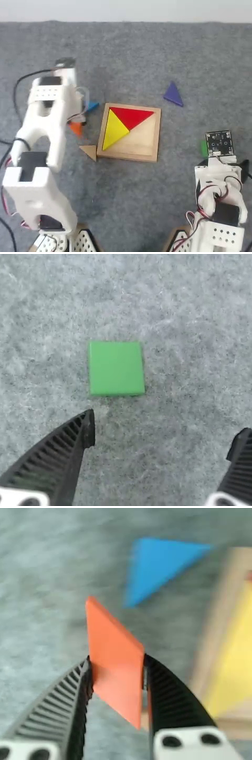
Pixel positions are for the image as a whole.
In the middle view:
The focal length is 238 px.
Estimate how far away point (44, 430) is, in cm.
14.9
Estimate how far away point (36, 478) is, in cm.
8.2
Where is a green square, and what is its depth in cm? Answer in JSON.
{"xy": [116, 367], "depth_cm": 15.8}
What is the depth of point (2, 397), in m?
0.149
